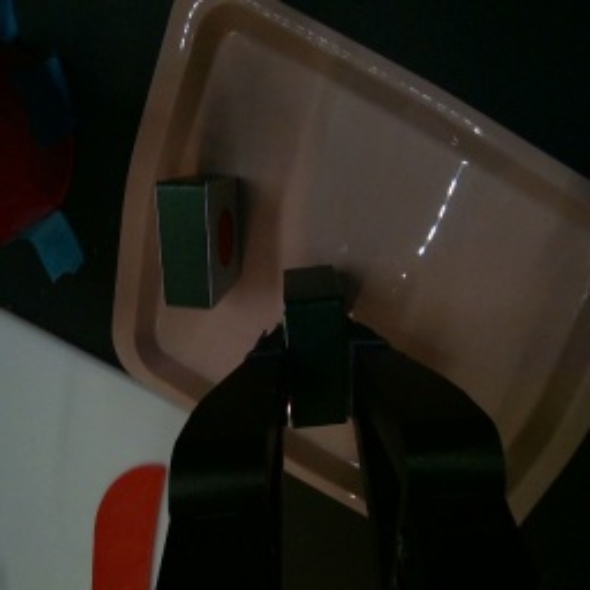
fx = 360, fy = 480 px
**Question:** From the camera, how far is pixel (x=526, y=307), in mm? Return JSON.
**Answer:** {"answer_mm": 149}

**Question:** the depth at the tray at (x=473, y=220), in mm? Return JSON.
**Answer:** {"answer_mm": 144}

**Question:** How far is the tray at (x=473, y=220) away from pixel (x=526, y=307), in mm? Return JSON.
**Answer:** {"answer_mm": 37}

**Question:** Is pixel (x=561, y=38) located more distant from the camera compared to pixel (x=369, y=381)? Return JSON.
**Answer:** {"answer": true}

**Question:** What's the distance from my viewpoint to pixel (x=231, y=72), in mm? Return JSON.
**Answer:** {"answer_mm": 142}

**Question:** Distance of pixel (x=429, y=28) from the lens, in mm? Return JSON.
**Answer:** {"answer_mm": 134}

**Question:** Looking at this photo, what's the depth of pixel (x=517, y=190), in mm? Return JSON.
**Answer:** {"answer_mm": 138}

